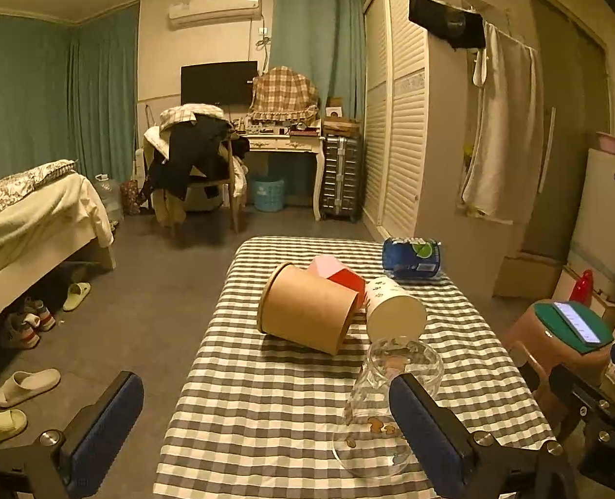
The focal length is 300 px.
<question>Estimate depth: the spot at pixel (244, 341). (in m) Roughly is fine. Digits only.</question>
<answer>0.3</answer>
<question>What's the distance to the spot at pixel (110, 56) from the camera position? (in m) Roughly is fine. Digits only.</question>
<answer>2.3</answer>
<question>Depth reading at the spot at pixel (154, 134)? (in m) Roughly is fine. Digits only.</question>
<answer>1.6</answer>
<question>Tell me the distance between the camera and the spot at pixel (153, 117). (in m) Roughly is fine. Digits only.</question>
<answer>2.6</answer>
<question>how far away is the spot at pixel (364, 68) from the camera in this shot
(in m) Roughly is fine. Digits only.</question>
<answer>2.4</answer>
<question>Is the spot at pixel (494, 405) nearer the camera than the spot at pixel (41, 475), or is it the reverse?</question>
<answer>spot at pixel (41, 475)</answer>
